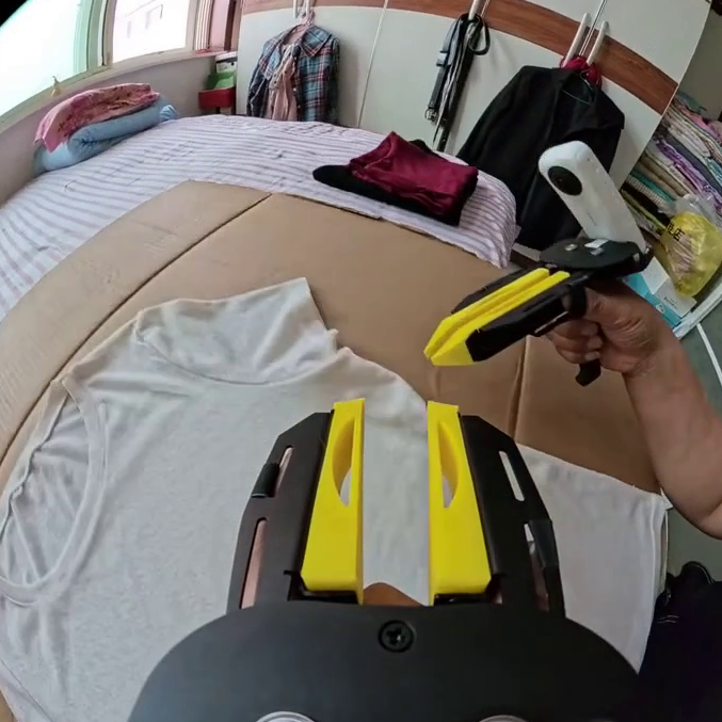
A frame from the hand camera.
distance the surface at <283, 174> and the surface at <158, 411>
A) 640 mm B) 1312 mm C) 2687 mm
A) 640 mm
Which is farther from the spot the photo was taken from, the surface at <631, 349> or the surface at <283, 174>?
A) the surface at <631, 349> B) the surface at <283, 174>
B) the surface at <283, 174>
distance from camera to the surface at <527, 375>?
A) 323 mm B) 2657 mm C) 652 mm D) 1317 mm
A) 323 mm
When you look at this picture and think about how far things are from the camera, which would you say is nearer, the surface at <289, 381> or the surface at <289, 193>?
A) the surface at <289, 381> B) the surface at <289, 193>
A) the surface at <289, 381>
